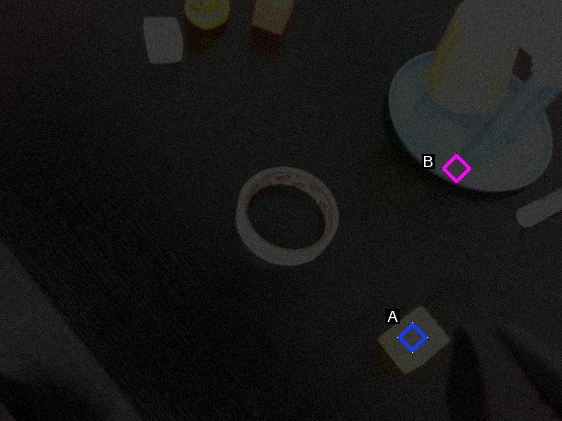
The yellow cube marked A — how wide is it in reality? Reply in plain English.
The true width of the yellow cube marked A is 47 millimeters.

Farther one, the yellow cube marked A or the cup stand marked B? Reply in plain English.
Between the yellow cube marked A and the cup stand marked B, the more distant from the lens is the cup stand.

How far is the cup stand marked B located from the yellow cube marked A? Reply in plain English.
The vector from the cup stand marked B to the yellow cube marked A has a length of 223 millimeters.

